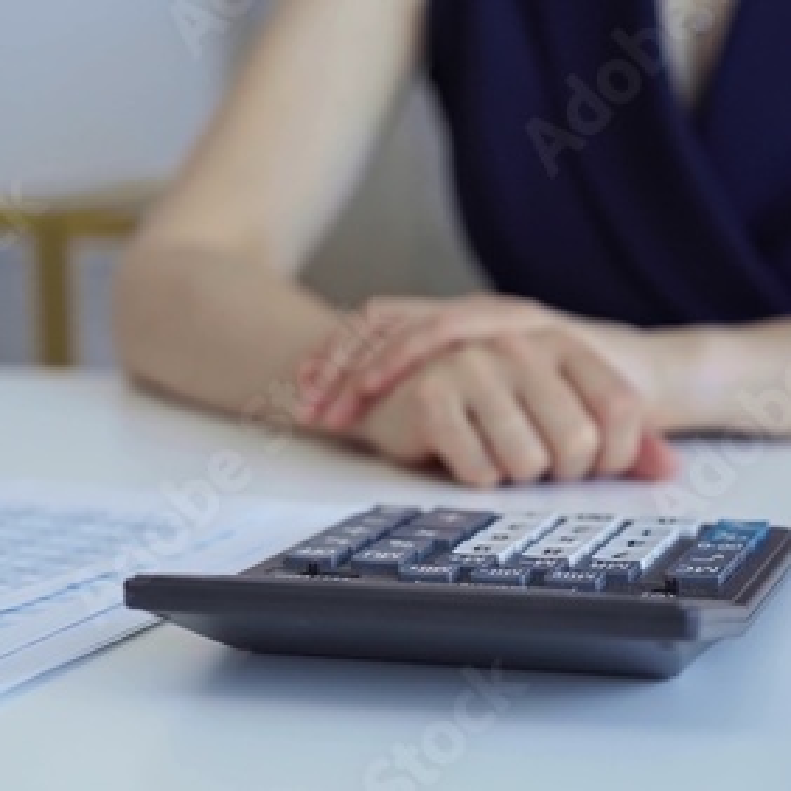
Looking through the camera, the black calculator is about 79.2 centimeters away.
